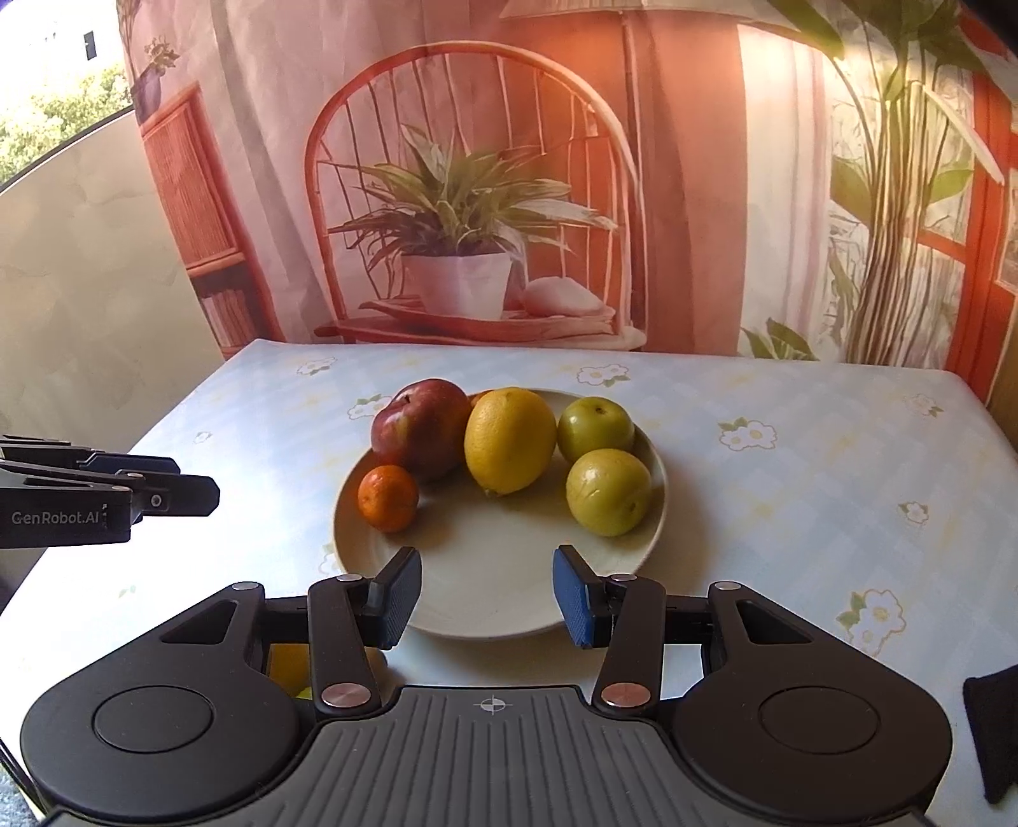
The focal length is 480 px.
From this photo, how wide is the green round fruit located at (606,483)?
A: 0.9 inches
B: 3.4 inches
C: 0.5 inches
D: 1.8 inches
D
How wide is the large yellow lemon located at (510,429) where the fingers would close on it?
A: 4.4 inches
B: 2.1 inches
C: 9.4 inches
B
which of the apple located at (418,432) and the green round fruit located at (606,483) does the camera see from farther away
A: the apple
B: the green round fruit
A
